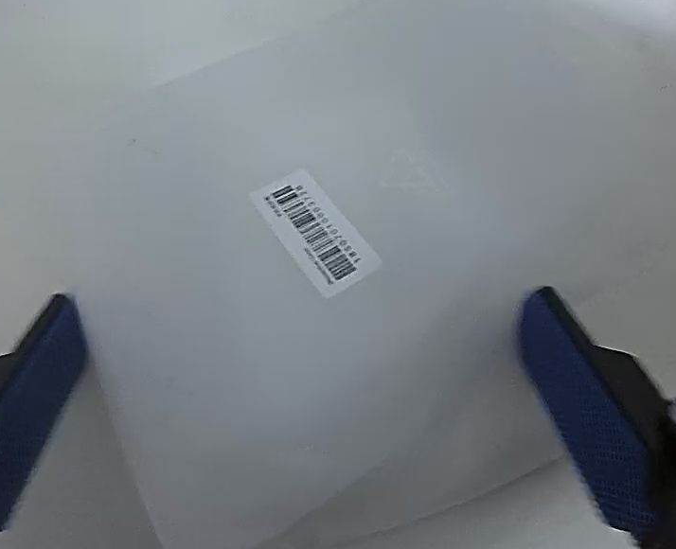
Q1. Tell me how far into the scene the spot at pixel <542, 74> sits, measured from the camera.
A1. Approximately 14.6 cm

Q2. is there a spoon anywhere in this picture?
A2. no, there's no spoon in view.

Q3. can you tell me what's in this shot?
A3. a flat, cloudy plastic bag with a barcode sticker lies on a pale surface, with two blue and black gripper fingers at the sides.

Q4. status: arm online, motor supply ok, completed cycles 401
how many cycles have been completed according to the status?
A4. the status says 401 cycles have been completed.

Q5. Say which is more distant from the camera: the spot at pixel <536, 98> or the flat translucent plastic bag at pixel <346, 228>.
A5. The spot at pixel <536, 98>

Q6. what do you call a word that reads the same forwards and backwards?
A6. it's called a palindrome.

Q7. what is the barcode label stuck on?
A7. the translucent plastic bag

